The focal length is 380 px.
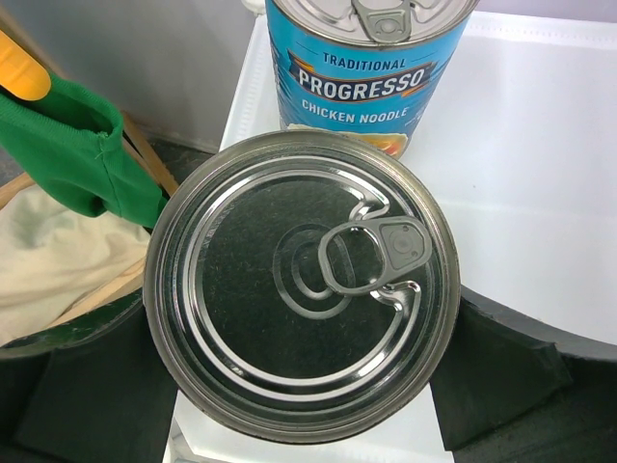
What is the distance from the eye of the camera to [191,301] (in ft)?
0.30

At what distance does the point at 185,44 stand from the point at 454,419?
0.41 m

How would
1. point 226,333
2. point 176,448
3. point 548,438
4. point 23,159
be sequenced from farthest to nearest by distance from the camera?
point 23,159 → point 176,448 → point 226,333 → point 548,438

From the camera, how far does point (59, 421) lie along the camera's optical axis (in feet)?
0.21

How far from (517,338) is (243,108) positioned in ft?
0.70

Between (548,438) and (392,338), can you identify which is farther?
(392,338)

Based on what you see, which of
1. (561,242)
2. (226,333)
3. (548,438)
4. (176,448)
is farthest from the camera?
(561,242)

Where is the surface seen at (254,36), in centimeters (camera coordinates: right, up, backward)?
(-3.7, 13.6, -25.9)

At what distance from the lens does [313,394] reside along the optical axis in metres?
0.09

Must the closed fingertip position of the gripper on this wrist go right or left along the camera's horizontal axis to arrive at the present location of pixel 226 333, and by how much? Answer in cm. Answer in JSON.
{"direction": "left", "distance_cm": 1.8}

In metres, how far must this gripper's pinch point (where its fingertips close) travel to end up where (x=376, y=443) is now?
0.10

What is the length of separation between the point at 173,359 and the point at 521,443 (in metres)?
0.08

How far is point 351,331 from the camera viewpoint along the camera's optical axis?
93mm

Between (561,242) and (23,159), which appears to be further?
(23,159)

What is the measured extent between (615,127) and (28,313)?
59.9 cm

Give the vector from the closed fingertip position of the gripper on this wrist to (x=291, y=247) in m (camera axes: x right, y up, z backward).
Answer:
(-0.002, 0.013, 0.053)

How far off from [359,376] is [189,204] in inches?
2.35

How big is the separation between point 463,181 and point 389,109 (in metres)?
0.09

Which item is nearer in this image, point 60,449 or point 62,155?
point 60,449

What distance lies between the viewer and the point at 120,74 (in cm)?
46.7

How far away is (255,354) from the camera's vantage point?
9.1 centimetres

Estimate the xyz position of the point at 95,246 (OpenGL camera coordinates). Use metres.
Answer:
(-0.272, -0.018, -0.479)

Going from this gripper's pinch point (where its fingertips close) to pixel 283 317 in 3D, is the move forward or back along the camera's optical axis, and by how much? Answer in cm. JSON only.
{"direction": "back", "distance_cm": 5.6}

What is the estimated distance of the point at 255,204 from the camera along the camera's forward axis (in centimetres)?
9.8

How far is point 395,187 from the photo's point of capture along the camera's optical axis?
0.10 metres

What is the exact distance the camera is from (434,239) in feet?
0.32

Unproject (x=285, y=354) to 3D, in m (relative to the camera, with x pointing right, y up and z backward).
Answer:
(-0.005, -0.030, -0.091)
